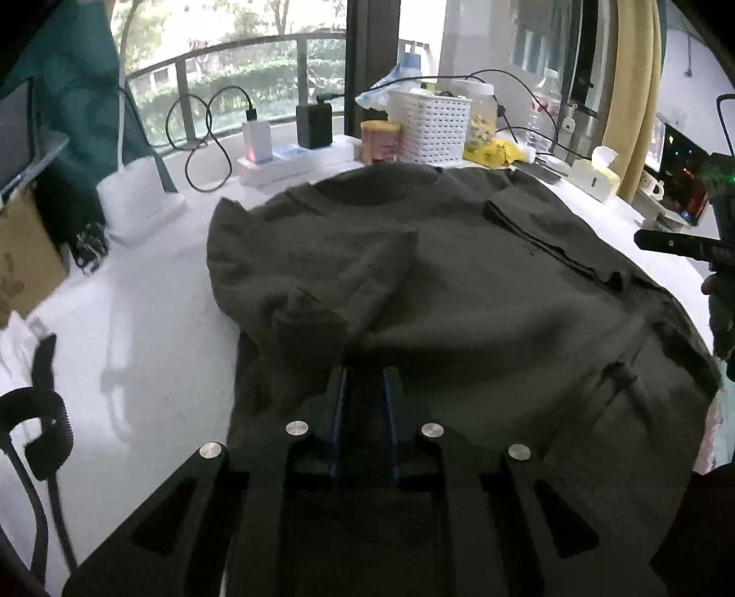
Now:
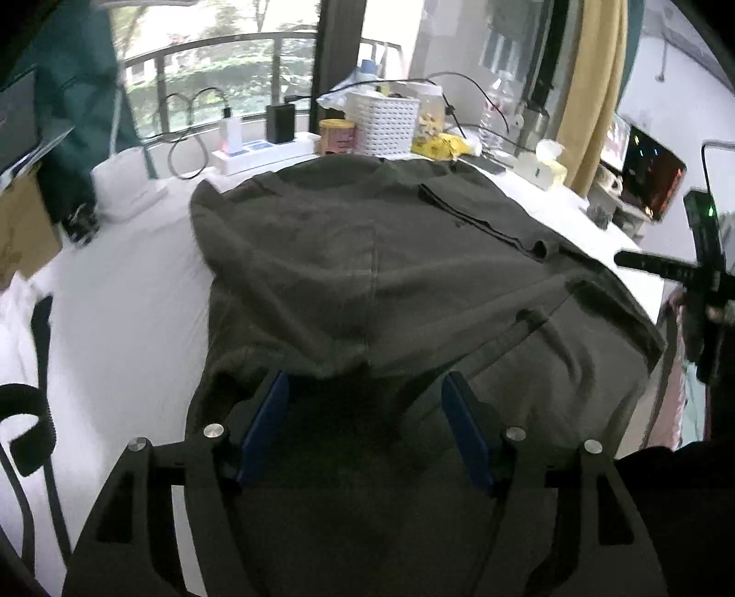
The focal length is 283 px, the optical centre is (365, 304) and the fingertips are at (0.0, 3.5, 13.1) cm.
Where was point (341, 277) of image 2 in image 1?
[403, 324]
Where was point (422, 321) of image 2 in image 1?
[503, 386]
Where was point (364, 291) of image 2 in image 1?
[433, 344]
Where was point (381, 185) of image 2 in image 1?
[441, 201]
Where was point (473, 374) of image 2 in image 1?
[562, 459]
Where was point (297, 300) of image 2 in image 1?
[351, 353]
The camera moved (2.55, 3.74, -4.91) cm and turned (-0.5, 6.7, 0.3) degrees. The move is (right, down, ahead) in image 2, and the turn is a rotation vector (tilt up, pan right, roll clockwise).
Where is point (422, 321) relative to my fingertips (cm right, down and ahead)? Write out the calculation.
In image 1: (503, 386)
Lens distortion: too large to triangulate
Depth ≈ 19.6 cm
Right of the camera = (x − centre x) × depth / focal length = (422 − 365) × 19.6 / 283 = 3.9 cm
Down from the camera = (y − centre y) × depth / focal length = (321 − 304) × 19.6 / 283 = 1.2 cm
From the fingertips = (right, down, depth) − fingertips = (3.9, 1.2, 19.6) − (0.0, 3.5, 13.1) = (3.9, -2.3, 6.5) cm
Between the fingers? no
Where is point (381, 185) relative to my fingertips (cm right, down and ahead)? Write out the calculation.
In image 1: (441, 201)
Lens distortion: too large to triangulate
Depth ≈ 32.0 cm
Right of the camera ≈ 1.9 cm
Down from the camera ≈ -14.3 cm
From the fingertips = (right, down, depth) − fingertips = (1.9, -14.3, 32.0) − (0.0, 3.5, 13.1) = (1.9, -17.8, 18.9) cm
Between the fingers? no
